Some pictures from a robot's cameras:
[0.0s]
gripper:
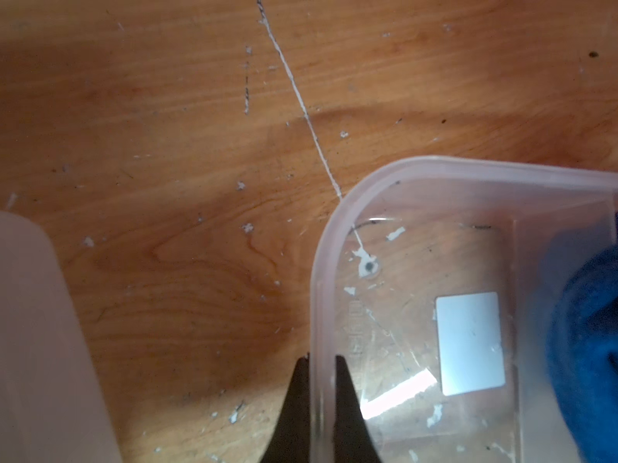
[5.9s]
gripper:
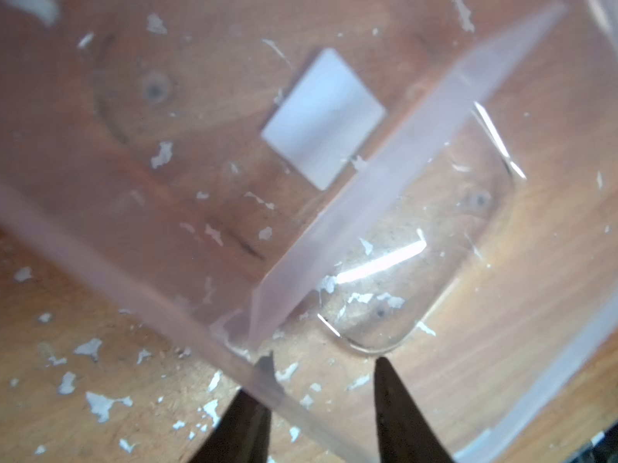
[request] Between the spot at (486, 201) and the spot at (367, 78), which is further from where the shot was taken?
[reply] The spot at (486, 201)
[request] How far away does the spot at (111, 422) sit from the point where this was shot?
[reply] 4.5 inches
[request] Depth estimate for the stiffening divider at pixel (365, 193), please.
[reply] 4.9 inches
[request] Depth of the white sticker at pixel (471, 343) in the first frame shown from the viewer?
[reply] 5.1 inches
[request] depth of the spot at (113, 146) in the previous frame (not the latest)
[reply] 4.5 inches
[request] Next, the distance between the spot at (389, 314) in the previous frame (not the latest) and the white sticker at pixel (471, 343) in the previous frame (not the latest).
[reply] 1.8 inches
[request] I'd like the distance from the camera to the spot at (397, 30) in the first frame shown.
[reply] 5.2 inches
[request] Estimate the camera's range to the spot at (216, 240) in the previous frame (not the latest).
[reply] 4.6 inches
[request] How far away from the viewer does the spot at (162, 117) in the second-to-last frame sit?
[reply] 4.6 inches
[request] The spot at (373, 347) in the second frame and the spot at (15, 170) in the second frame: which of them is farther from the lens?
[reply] The spot at (373, 347) in the second frame
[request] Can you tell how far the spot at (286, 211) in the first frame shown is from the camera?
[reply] 4.8 inches
